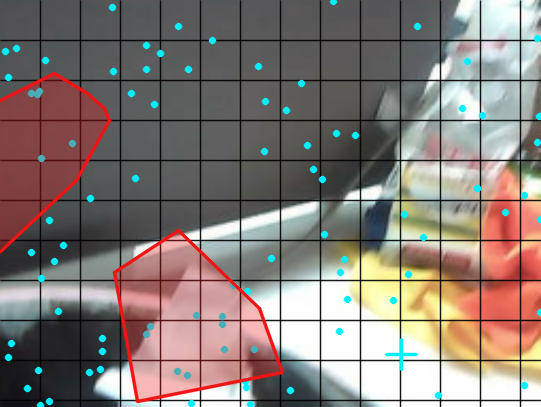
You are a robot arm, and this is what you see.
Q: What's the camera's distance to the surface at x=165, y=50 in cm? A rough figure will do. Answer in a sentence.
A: From the look of it, the surface at x=165, y=50 is 62 cm from the camera.
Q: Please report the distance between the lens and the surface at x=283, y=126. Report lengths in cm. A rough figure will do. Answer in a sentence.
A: The distance from the camera to the surface at x=283, y=126 is 76 cm.
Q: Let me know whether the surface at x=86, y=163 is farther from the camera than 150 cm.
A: no
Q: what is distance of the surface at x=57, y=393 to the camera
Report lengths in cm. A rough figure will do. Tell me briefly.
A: The scene depth at the surface at x=57, y=393 is 25 cm.
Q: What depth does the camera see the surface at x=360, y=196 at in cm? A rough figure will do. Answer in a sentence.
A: In this image, the depth of the surface at x=360, y=196 is roughly 91 cm.
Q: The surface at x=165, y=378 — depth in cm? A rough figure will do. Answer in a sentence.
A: Seen from the camera, the surface at x=165, y=378 lies at a depth of 24 cm.
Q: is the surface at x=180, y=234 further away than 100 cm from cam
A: no
